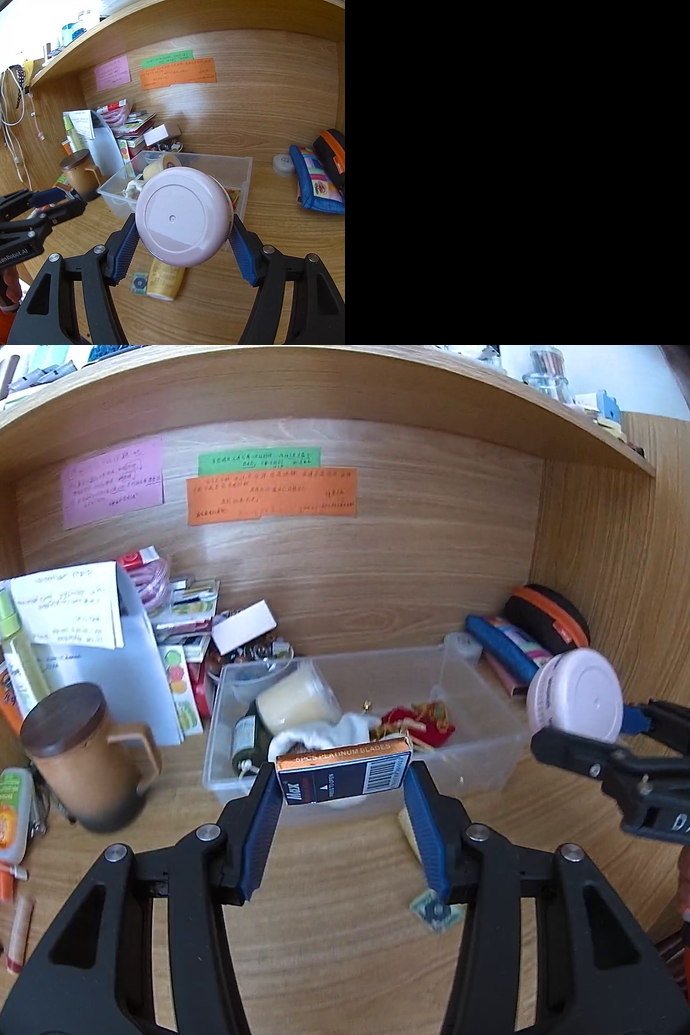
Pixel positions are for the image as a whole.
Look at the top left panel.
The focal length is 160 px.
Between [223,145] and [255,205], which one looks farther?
[223,145]

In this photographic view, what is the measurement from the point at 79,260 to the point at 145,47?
46.4 centimetres

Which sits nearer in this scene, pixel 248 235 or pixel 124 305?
pixel 248 235

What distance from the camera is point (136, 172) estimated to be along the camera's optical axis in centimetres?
38.5

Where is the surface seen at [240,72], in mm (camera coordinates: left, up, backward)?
(-150, 229, -299)

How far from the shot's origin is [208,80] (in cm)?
34.1

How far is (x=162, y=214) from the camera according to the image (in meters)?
0.093

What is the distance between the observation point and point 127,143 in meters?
0.399

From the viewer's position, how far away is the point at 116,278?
0.061m

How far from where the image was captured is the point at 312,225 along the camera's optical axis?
0.663ft

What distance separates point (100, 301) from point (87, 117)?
36.5 centimetres

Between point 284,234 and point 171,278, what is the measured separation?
19.4 centimetres

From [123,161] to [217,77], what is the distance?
32.0 centimetres

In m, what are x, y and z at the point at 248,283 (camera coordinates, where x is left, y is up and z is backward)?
(-0.100, -0.151, -0.166)

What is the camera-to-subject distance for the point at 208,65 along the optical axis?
12.55 inches

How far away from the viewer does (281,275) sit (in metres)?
0.048

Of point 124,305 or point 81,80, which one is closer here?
point 124,305
